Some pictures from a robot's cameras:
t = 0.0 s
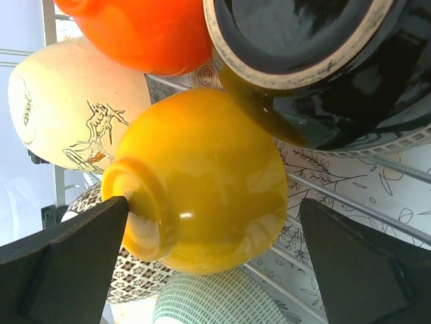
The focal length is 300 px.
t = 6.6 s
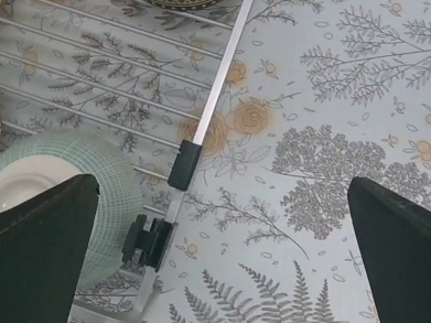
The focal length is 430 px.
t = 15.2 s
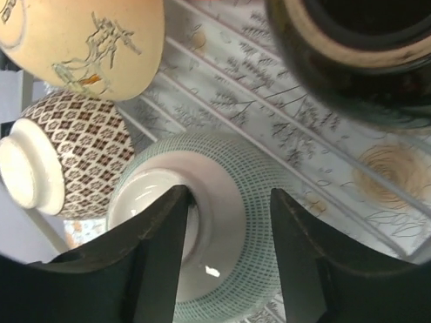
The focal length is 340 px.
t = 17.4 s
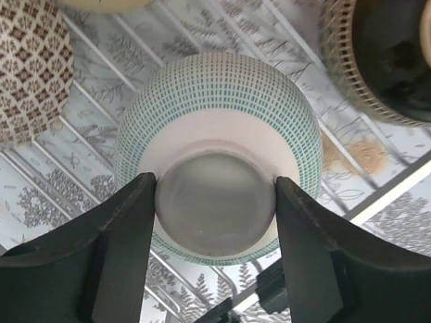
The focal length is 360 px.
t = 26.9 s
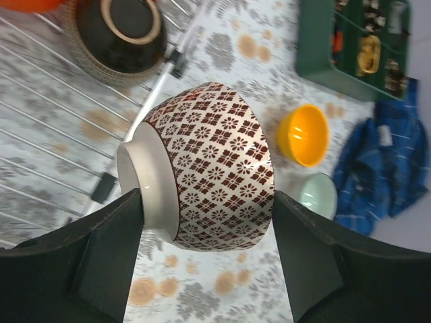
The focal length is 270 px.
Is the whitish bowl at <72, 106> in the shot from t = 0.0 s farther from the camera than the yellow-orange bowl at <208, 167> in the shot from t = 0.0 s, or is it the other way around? It's the whitish bowl.
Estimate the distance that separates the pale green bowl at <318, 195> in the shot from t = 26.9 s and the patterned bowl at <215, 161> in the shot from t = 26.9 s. Approximately 46.5 cm.
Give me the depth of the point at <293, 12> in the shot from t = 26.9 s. It's about 52.3 cm away.
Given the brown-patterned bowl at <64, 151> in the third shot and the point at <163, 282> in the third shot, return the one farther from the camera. It would be the brown-patterned bowl at <64, 151> in the third shot.
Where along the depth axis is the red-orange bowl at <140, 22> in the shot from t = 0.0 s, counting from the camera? Close to 13.8 cm.
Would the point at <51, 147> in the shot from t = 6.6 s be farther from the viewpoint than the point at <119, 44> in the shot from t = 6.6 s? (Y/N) N.
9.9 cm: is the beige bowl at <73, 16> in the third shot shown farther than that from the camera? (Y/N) Y.
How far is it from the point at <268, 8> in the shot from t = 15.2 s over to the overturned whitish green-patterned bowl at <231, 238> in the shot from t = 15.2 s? 9.1 cm
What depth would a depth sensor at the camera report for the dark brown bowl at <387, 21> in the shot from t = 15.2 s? The depth is 7.9 cm.
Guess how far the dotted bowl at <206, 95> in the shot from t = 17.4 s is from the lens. Roughly 14.8 cm from the viewpoint.
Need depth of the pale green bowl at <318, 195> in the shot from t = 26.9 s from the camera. 53.5 cm from the camera.
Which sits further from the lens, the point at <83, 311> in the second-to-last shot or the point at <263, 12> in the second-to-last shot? It's the point at <263, 12> in the second-to-last shot.
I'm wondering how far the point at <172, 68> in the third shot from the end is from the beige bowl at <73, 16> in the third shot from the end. About 10.0 cm, straight-line.
